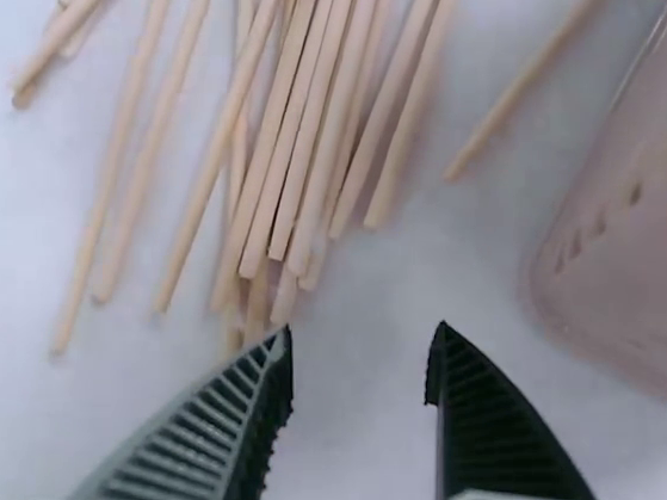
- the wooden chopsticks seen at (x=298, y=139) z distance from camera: 17.6 cm
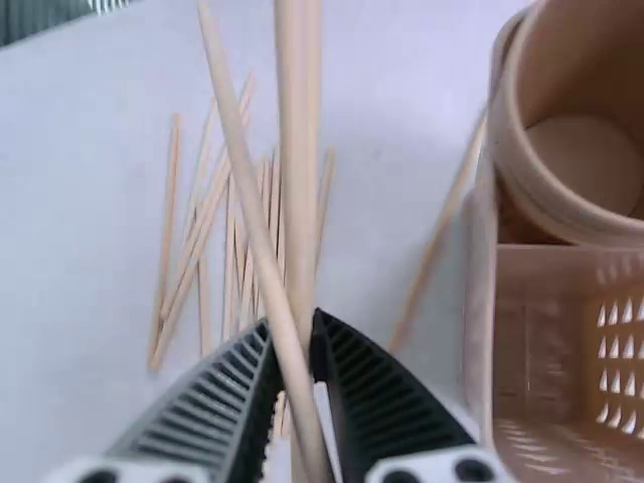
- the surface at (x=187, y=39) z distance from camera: 40.4 cm
